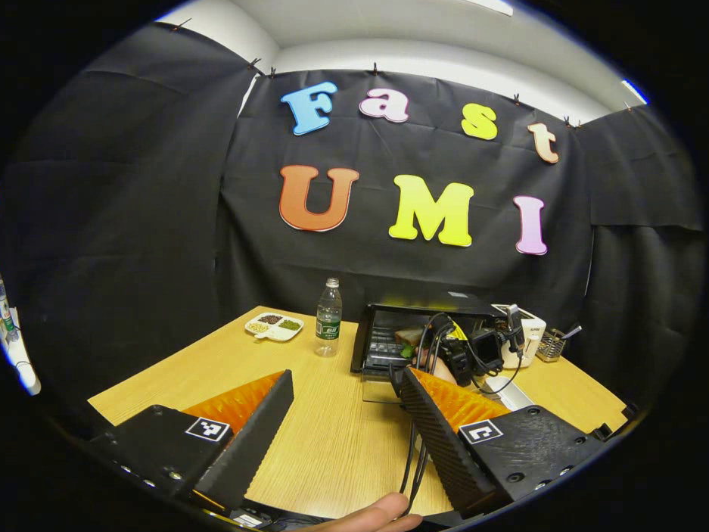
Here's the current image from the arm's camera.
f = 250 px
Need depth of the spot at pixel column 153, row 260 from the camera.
23.9 inches.
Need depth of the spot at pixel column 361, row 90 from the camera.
34.2 inches.
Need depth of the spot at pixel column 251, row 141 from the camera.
33.3 inches.
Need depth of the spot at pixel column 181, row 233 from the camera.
27.6 inches.
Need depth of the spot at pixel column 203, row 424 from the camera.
2.3 inches.
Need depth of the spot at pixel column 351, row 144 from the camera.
35.3 inches.
